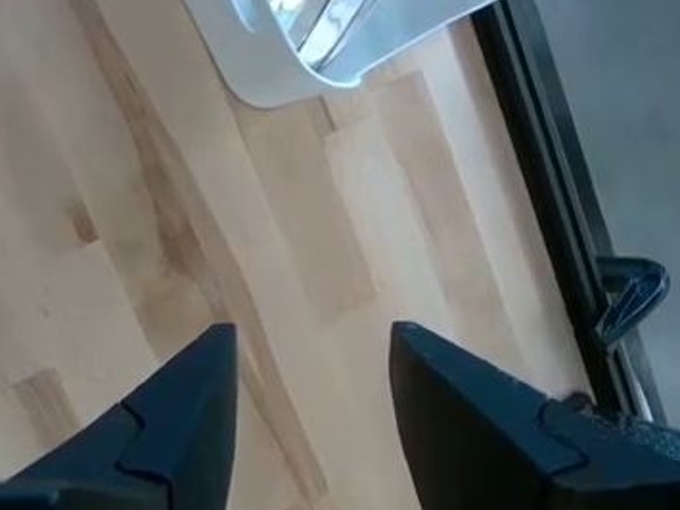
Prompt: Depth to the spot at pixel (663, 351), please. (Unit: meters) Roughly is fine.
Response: about 2.00 meters

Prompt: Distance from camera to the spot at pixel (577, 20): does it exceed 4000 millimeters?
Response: nope

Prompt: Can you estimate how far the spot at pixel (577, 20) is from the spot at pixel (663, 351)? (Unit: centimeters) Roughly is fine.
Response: about 101 centimeters

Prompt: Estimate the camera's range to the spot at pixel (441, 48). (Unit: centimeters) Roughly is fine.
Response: about 40 centimeters

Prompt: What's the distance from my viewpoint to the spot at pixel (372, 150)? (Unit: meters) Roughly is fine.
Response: about 0.37 meters

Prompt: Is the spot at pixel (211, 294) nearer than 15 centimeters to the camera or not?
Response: nope

